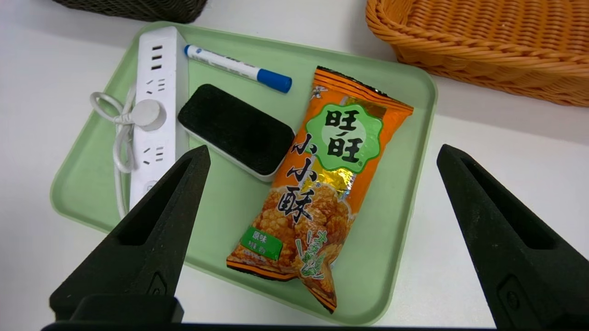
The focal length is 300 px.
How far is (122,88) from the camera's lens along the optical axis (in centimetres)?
37.6

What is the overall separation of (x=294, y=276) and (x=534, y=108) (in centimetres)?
28.9

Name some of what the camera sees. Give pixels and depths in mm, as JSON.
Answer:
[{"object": "orange snack bag", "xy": [313, 197], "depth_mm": 246}]

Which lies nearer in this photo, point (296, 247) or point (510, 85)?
point (296, 247)

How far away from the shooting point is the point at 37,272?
32.1 centimetres

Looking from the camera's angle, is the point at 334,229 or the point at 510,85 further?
the point at 510,85

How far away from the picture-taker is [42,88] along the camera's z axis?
1.316 ft

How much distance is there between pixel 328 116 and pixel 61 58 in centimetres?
39.6

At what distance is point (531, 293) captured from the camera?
0.067 m

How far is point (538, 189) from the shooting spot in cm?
27.3

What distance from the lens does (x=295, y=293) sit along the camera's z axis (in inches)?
10.82

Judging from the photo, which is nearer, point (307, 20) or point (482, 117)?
point (482, 117)

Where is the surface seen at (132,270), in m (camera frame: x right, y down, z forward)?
(-0.036, 0.023, 0.065)

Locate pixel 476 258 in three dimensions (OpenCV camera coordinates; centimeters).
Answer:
(5.5, 2.8, 9.1)

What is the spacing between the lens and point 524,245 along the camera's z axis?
0.236ft

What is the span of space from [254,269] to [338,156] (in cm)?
12.3

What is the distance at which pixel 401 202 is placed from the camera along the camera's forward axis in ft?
0.938

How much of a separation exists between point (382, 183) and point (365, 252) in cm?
6.8
